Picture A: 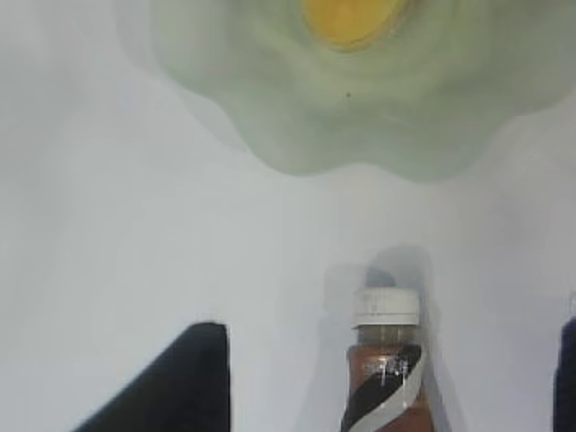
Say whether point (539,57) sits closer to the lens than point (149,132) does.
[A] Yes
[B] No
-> [A]
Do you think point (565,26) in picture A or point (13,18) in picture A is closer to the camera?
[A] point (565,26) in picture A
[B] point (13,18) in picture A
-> [A]
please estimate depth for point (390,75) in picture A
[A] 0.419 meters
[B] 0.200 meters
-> [A]
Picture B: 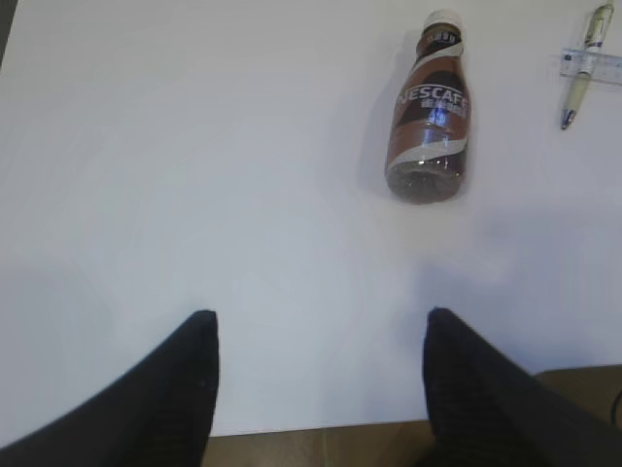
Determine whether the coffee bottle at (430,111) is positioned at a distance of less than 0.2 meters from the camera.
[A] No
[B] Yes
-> [A]
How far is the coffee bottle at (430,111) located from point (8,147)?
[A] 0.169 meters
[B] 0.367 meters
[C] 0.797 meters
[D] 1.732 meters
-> [B]
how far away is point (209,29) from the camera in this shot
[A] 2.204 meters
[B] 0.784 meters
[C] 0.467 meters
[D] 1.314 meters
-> [C]
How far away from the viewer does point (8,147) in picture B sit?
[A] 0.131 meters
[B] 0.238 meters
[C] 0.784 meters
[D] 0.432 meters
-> [D]
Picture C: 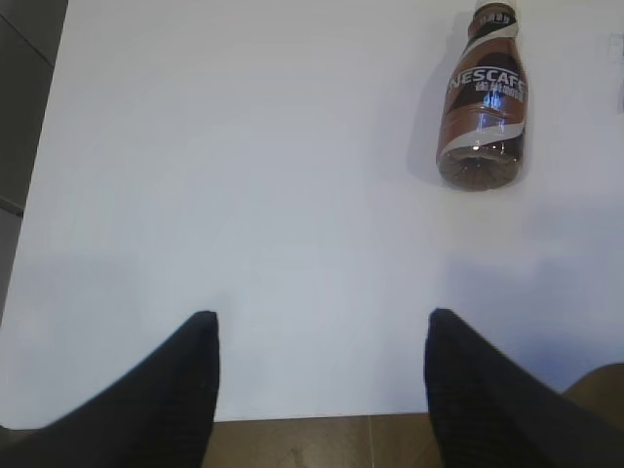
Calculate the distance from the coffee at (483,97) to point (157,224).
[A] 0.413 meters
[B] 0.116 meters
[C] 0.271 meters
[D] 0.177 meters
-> [C]
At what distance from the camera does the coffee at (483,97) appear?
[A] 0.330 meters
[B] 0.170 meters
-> [A]
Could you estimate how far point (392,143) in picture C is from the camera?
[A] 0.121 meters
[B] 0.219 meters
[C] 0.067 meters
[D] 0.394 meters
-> [D]
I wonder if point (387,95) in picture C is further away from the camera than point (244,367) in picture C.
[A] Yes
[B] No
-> [A]
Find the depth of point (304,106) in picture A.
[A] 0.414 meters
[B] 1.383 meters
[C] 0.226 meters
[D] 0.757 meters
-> [A]
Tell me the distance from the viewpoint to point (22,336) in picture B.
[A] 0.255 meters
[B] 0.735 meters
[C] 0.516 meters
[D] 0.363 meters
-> [D]
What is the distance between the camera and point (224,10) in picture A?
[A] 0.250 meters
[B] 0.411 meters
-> [B]
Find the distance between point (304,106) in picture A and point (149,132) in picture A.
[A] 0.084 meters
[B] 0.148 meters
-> [A]
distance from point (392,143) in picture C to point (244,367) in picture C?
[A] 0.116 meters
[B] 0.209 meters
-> [B]
